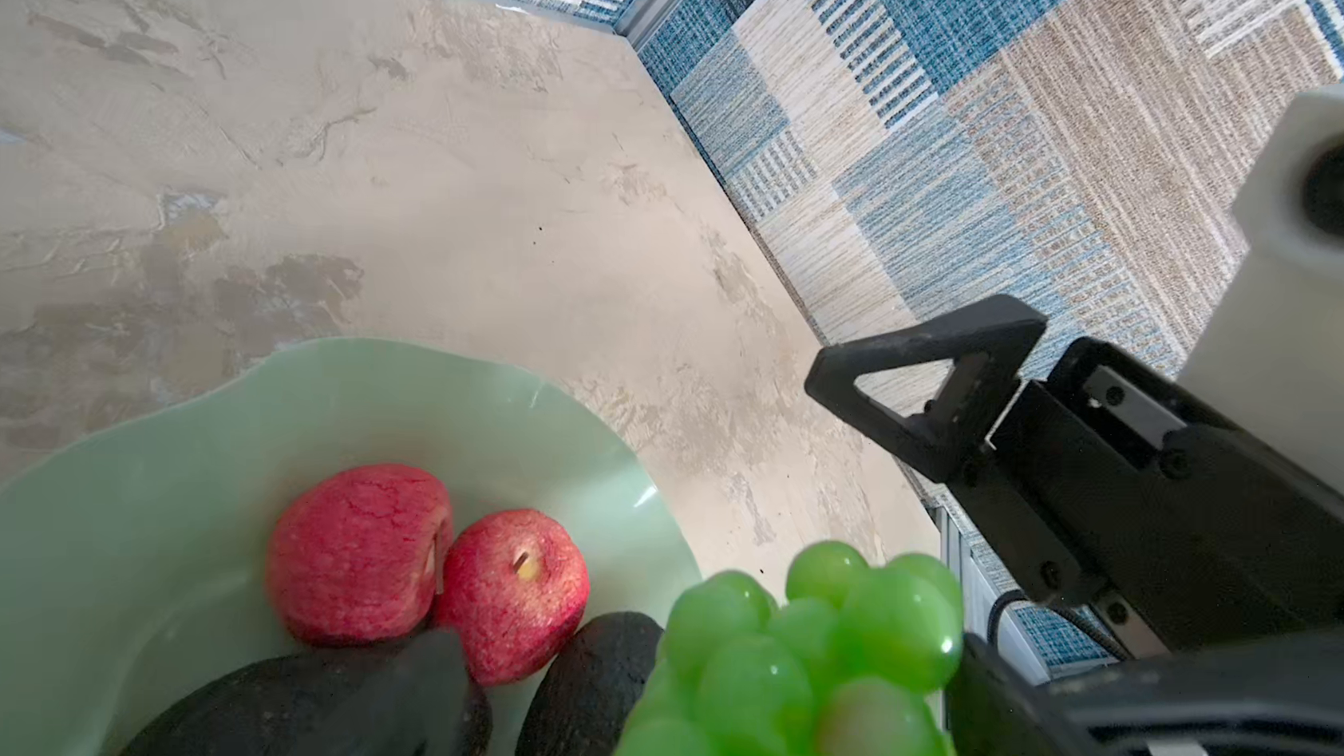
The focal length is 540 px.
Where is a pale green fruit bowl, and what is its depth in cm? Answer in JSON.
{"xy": [116, 605], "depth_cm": 14.2}
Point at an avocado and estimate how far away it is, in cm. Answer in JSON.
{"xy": [600, 668], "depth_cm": 18.7}
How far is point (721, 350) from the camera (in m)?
0.49
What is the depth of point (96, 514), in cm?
13.1
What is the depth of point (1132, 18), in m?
0.50
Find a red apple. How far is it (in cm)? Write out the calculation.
Location: (515, 572)
Edge pixels: (467, 528), (554, 655)
Size in pixels = sqrt((554 - 467)^2 + (655 - 528)^2) = 154 px
Physical size: about 5.4 cm
Distance = focal length * physical size / size in pixels = 540 * 5.4 / 154 = 18.9 cm
